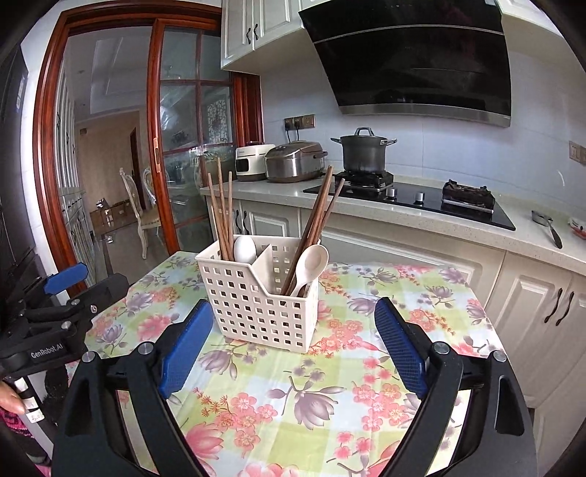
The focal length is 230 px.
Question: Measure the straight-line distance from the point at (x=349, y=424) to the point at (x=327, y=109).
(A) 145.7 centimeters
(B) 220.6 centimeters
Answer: (A) 145.7 centimeters

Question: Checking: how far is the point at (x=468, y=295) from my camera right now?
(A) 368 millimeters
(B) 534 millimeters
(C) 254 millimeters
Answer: (A) 368 millimeters

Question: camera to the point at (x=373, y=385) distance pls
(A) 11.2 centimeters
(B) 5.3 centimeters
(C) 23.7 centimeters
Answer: (C) 23.7 centimeters

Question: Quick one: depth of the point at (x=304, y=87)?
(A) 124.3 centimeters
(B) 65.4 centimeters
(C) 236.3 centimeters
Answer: (A) 124.3 centimeters

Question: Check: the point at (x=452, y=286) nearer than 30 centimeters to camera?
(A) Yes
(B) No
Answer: (B) No

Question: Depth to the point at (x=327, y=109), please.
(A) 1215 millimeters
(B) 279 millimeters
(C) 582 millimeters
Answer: (A) 1215 millimeters

